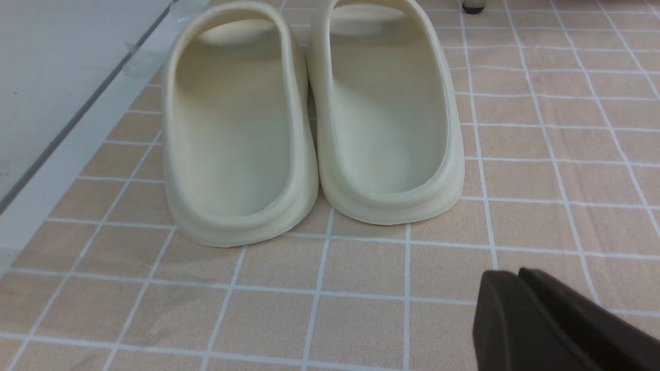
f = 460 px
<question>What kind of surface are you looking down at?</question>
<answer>A tiled floor</answer>
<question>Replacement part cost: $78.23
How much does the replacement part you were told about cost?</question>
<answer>$78.23</answer>
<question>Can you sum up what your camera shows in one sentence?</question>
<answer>A pair of cream slides sits side by side on a tiled floor, with a dark shape at the lower right edge of the view.</answer>
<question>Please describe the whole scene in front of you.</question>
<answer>Two cream, open-topped slides stand next to each other on beige-brown tiles with pale grout lines. A light-coloured surface runs along the left side, and a dark, blurry shape, likely part of the gripper, pokes in at the lower right. A small dark object is partly visible at the top edge.</answer>
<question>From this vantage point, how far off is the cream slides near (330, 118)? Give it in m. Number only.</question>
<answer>0.301</answer>
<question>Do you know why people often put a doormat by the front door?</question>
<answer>It lets people wipe dirt and water off their shoes before coming inside.</answer>
